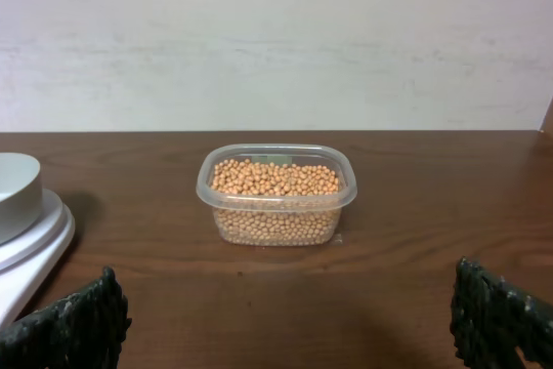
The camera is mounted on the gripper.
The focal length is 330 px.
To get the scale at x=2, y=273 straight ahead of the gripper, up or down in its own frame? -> Move down.
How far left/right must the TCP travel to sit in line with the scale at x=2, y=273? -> Approximately 23.5 cm to the left.
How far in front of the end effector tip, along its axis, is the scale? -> That'd be 14.7 cm.
